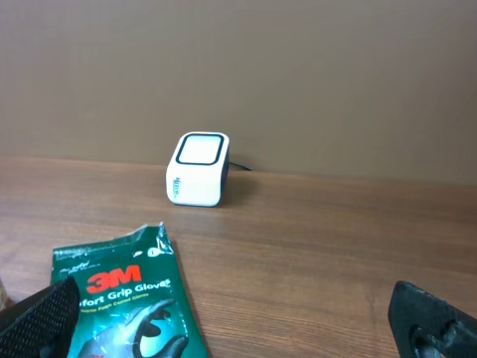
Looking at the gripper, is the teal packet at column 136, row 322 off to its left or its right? The answer is left.
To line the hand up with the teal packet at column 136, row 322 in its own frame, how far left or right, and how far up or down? Move 0.090 meters left and 0.169 meters down.
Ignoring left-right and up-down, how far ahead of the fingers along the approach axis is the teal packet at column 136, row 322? That'd be 0.137 meters.
